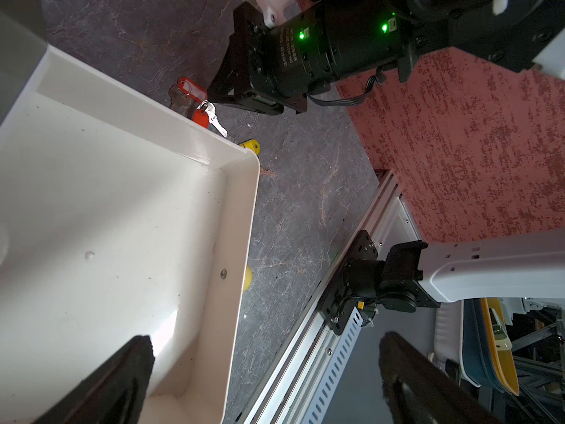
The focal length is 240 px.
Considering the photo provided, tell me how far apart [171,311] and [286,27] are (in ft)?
0.80

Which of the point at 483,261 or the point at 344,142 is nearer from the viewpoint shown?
the point at 483,261

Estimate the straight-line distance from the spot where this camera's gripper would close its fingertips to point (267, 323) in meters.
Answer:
0.27

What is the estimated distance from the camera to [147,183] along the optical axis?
7.50 inches

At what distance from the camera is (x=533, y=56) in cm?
14.0

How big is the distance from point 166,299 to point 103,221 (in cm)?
7.6

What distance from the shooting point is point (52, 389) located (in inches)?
5.52

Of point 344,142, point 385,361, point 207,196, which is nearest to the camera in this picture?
point 385,361

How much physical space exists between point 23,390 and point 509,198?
2.527ft

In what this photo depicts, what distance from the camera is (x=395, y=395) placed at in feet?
0.29

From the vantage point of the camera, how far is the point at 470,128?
1.661ft

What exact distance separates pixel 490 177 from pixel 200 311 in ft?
2.06

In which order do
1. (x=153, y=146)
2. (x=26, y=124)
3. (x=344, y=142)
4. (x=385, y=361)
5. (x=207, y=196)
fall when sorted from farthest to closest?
(x=344, y=142), (x=207, y=196), (x=153, y=146), (x=26, y=124), (x=385, y=361)

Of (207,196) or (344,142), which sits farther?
(344,142)

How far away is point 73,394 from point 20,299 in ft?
0.42

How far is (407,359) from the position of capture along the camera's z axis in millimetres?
83

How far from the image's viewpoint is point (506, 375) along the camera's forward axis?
0.64 meters

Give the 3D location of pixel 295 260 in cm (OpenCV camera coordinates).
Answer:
(2.0, 7.5, 39.4)

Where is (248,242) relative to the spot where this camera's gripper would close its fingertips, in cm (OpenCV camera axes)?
(-2.2, -2.6, 9.8)

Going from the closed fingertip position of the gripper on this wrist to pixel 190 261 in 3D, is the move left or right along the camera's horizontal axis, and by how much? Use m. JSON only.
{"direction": "left", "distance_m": 0.077}

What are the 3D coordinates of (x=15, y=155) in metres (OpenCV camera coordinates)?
(-0.170, -0.034, 0.138)

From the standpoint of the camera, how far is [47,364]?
0.14m

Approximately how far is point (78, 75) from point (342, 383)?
20.17 inches

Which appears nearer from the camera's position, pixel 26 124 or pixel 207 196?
pixel 26 124

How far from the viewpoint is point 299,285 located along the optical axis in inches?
15.49

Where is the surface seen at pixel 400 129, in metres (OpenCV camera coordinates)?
(0.271, -0.180, 0.574)

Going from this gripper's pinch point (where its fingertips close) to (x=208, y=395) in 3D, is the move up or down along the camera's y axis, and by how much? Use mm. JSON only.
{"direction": "down", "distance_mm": 82}
